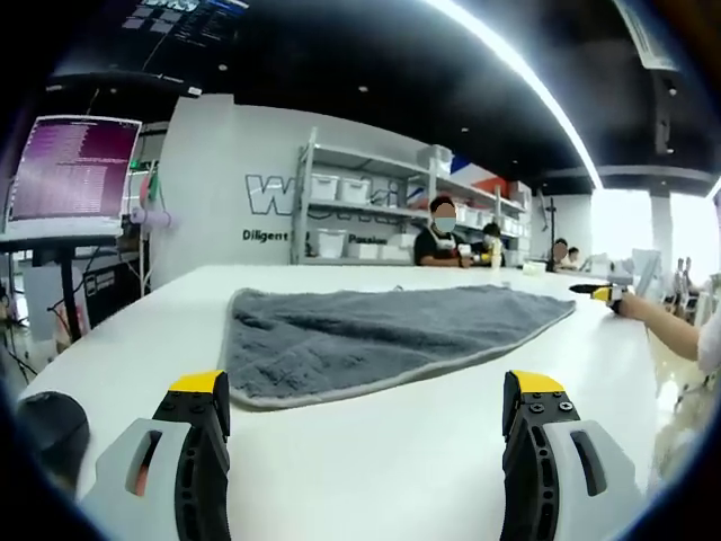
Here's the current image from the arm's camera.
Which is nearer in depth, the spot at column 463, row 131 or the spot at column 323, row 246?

the spot at column 323, row 246

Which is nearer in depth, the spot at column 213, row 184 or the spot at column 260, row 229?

the spot at column 213, row 184

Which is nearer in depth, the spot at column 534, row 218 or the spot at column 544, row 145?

the spot at column 544, row 145

